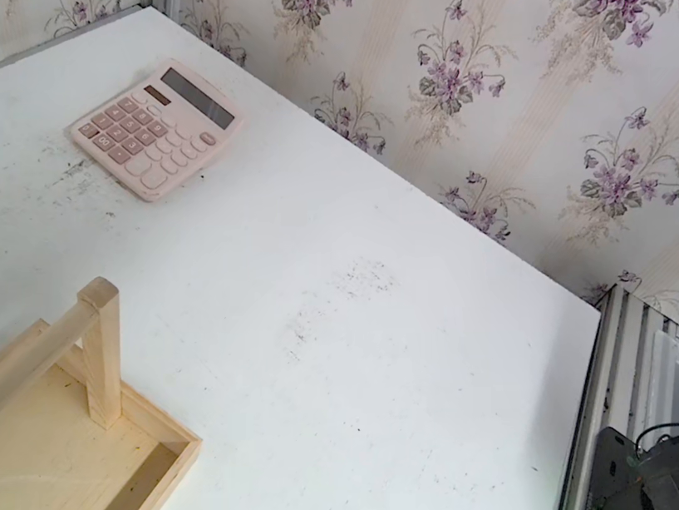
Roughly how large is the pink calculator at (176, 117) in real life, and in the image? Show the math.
True size ≈ 14.8 cm
Edges: (105, 168), (216, 90)
Apparent size = √((216 − 105)² + (168 − 90)²) = 136 px
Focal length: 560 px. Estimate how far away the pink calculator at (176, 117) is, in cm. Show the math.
Distance from the camera = focal length × true size / apparent size = 560 × 14.8 / 136 = 60.9 cm
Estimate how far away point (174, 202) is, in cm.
57.2
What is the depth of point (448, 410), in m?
0.53
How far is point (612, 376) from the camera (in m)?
0.63
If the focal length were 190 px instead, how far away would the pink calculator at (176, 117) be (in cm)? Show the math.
Distance from the camera = focal length × true size / apparent size = 190 × 14.8 / 136 = 20.7 cm
